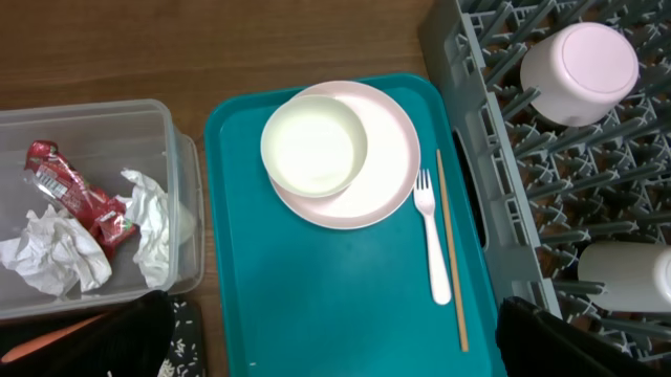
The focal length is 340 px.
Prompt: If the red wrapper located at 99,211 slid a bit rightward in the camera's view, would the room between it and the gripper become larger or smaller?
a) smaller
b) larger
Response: a)

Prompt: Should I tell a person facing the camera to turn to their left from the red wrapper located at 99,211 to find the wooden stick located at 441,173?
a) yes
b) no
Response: a)

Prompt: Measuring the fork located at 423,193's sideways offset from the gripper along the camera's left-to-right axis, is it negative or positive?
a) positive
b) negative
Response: a)

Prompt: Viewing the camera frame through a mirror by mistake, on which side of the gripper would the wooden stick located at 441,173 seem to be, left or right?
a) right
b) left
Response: b)

